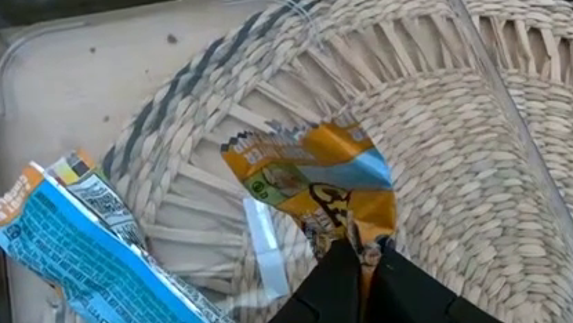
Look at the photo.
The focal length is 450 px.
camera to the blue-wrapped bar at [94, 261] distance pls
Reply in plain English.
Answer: I'd say 0.148 meters.
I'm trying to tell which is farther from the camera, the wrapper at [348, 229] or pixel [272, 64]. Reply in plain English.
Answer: It's pixel [272, 64].
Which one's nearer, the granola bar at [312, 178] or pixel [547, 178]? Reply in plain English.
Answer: Looks like the granola bar at [312, 178].
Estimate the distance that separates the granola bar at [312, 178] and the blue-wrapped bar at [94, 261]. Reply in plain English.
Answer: My estimate is 0.085 meters.
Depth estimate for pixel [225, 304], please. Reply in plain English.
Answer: It's 0.172 meters away.
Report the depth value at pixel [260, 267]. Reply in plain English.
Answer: Its depth is about 0.178 meters.
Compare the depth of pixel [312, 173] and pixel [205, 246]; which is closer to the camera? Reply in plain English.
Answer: That's pixel [312, 173].
